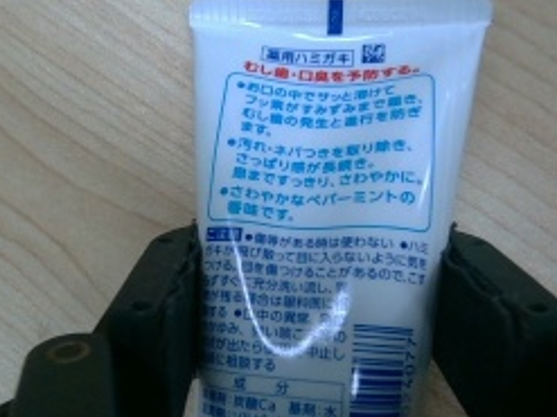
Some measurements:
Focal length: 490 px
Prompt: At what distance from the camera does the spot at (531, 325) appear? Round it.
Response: Roughly 7 centimetres

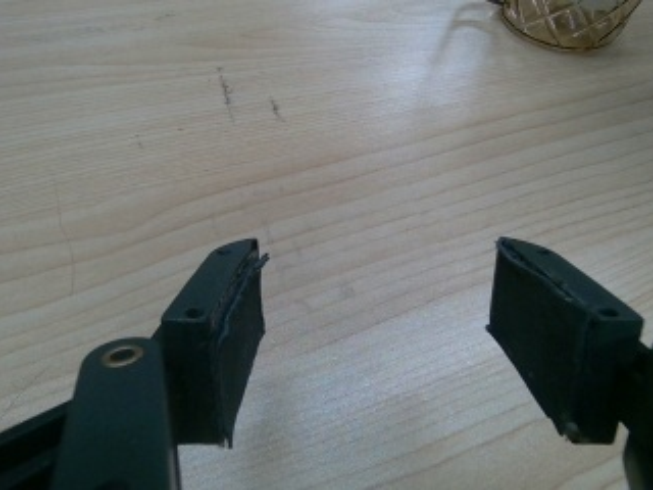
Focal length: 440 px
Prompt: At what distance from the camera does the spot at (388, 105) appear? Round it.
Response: Roughly 21 centimetres

